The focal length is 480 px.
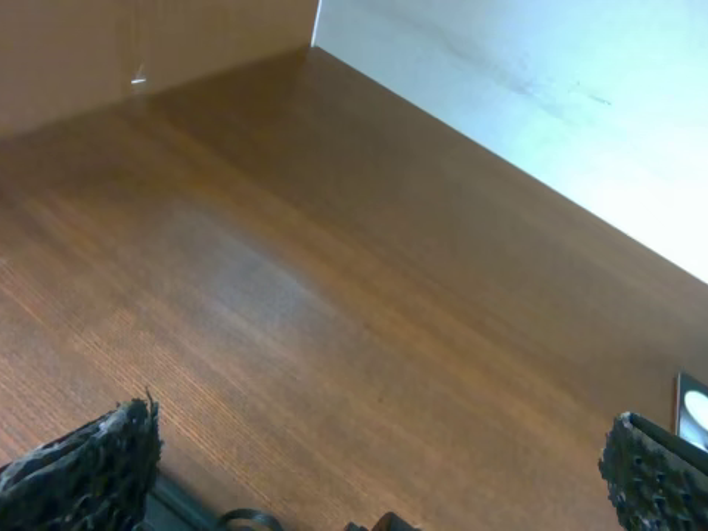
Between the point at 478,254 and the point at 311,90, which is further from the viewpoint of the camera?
the point at 311,90

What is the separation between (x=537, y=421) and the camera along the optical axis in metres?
0.484

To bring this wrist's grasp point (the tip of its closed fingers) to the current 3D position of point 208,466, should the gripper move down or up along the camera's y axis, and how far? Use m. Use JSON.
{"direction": "down", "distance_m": 0.119}

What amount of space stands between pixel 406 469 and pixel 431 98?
67.4 cm

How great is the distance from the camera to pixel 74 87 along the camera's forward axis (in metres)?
0.579

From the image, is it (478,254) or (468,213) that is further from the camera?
(468,213)

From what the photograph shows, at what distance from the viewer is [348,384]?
454 millimetres

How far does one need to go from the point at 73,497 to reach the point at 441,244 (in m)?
0.590

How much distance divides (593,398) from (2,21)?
2.368 feet

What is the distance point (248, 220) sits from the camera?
1.851 feet

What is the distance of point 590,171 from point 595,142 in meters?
0.052

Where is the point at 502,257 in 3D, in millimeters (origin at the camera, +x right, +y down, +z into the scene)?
(208, -11, 655)

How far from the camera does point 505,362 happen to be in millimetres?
527

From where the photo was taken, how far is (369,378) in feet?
1.521

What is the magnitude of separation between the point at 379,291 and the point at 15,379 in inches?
13.19

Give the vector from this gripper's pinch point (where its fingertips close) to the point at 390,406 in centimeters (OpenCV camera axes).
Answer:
(2.8, 9.9, 35.5)

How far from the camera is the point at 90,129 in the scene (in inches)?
23.29

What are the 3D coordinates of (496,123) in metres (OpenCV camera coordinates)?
(0.253, -0.251, 0.829)

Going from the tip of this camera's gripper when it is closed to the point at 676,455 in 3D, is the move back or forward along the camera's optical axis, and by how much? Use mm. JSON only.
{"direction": "back", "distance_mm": 22}

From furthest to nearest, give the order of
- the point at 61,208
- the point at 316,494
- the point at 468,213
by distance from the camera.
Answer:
the point at 468,213 → the point at 61,208 → the point at 316,494

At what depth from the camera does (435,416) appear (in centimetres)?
45.5

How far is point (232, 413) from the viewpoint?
1.328 feet

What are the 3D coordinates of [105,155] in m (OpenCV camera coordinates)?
(-0.282, -0.125, 0.568)

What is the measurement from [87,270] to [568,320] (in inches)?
21.61

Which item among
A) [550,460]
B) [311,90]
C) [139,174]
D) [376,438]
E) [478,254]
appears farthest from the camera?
[311,90]

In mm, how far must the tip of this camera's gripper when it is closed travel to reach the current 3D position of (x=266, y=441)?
331

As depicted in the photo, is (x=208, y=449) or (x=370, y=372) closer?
(x=208, y=449)
